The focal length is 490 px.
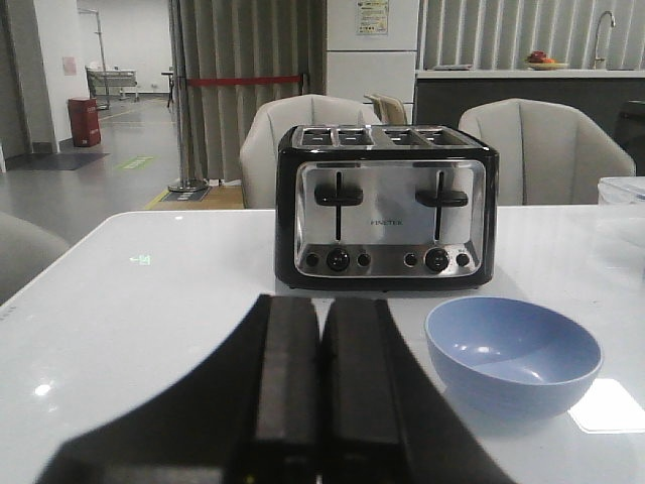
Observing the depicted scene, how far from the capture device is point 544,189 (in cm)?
142.3

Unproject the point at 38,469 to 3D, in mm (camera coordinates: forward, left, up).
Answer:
(346, 198, -174)

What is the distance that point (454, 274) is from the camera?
22.87 inches

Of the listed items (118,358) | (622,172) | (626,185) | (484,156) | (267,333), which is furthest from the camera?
(622,172)

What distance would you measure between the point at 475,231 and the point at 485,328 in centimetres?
14.2

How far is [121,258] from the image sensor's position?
709mm

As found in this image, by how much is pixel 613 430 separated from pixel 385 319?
1.236ft

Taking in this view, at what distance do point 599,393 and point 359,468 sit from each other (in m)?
0.438

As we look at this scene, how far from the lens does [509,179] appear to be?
1.431 m

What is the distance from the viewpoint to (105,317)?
1.808ft

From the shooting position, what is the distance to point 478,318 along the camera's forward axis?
467 millimetres

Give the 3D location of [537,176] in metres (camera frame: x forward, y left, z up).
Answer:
(1.433, -0.618, 0.123)

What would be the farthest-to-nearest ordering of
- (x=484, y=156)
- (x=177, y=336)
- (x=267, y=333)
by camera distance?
(x=484, y=156) > (x=177, y=336) > (x=267, y=333)

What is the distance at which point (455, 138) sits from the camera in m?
0.646

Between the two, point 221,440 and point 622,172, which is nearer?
point 221,440

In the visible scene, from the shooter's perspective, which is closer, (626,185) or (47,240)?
(47,240)

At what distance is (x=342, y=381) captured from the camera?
0.279 feet

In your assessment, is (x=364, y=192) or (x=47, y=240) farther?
(x=47, y=240)

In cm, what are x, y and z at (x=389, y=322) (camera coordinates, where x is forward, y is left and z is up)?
(10.5, -1.4, -2.2)

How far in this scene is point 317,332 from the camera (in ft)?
0.345

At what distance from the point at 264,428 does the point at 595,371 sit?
35.2 cm

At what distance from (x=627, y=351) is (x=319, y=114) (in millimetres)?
1242

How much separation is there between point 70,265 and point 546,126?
4.200 ft
